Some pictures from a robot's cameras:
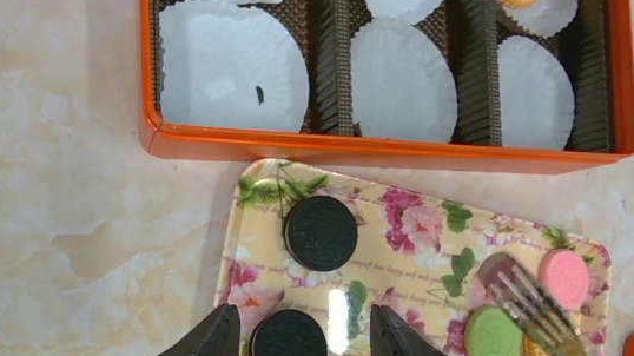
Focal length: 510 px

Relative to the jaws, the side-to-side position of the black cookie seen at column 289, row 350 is 8 mm left.
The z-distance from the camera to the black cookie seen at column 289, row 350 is 294 mm.
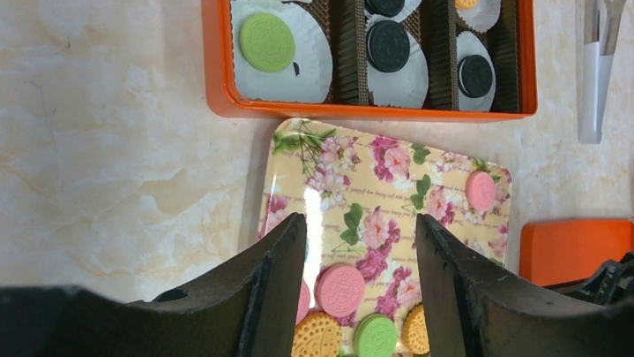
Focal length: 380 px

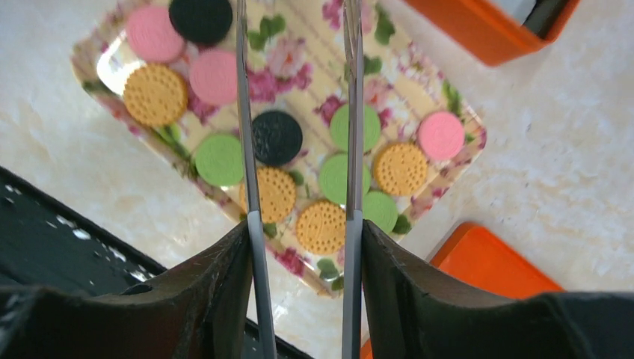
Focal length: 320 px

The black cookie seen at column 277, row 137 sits 136 mm from the gripper's fingertips.
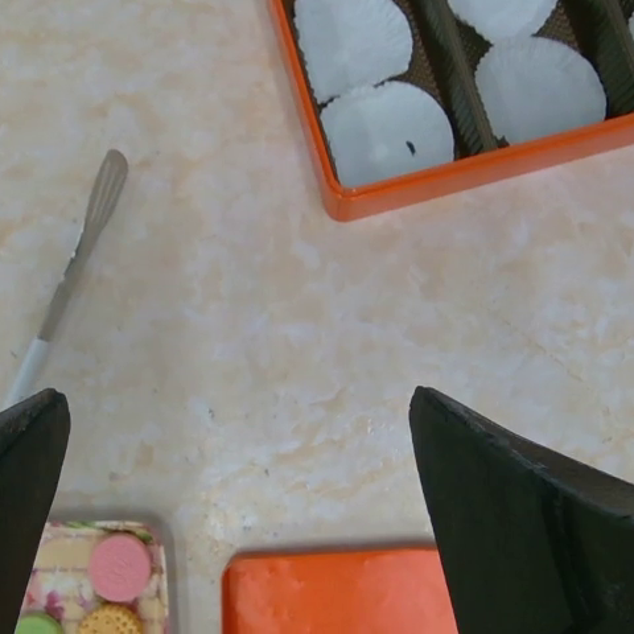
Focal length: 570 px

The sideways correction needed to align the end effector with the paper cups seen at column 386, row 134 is 102 mm right.
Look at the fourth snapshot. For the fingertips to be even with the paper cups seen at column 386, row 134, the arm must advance 296 mm.
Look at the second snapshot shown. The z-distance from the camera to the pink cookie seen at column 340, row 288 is 325 mm.
